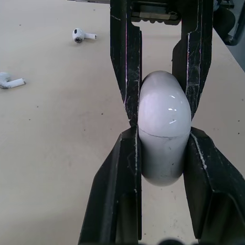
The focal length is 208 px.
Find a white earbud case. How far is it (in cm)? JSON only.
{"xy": [163, 119], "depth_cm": 7.1}
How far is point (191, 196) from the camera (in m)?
0.074
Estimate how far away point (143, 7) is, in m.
0.118
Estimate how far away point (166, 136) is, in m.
0.071
